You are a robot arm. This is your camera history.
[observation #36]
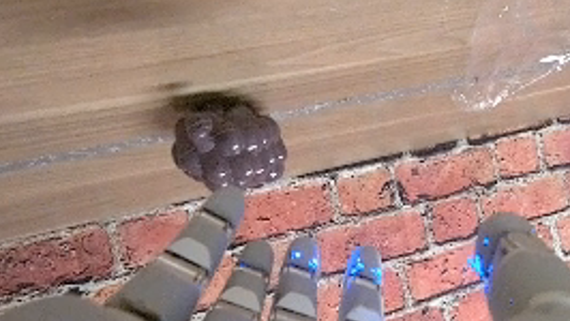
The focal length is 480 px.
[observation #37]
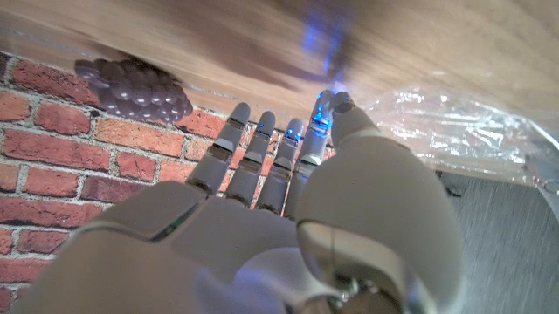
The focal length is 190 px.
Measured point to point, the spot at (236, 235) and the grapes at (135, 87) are 20.8 centimeters apart.
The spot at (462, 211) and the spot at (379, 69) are 208.7 centimeters apart.
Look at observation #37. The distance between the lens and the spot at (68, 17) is 14.1 centimeters.
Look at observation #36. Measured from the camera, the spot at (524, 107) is 65.4 centimeters away.
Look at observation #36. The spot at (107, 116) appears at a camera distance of 33.1 centimeters.
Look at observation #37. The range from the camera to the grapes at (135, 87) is 19.5 centimeters.
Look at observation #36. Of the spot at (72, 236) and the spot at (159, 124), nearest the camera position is the spot at (159, 124).
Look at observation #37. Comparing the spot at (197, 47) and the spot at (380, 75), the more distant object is the spot at (197, 47).
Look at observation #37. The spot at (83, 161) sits 44.9 centimeters from the camera.
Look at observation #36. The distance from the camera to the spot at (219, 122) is 32.1 centimeters.
